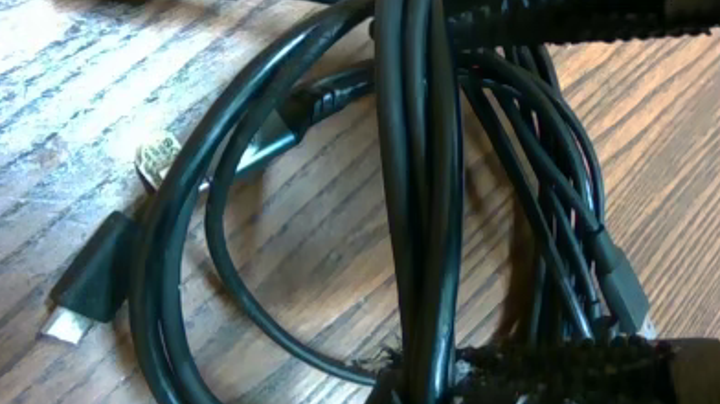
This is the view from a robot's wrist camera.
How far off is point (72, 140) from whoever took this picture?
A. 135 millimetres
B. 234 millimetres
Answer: A
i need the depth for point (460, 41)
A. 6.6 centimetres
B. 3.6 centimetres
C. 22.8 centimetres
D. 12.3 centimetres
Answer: D
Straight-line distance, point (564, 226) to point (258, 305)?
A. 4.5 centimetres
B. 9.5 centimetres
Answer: B
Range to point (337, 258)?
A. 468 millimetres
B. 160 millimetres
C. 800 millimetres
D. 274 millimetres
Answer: B
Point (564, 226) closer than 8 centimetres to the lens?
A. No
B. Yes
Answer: A
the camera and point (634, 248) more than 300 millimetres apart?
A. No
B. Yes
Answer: A
